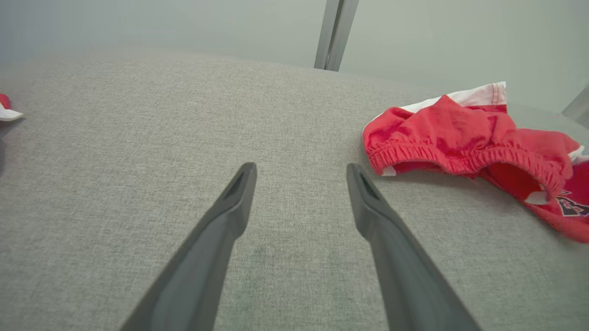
**Is the surface at (x=313, y=177) further back in the scene than the surface at (x=158, y=262)? (yes/no)**
Yes.

**What's the camera depth reading for the surface at (x=528, y=215)?**
19.4cm.

**Is the surface at (x=170, y=242) more than 7cm from where the picture was taken? (yes/no)**
Yes.

**Judging by depth only, is the surface at (x=195, y=154) nearer to the viewer than the surface at (x=451, y=11)? (yes/no)**
Yes.

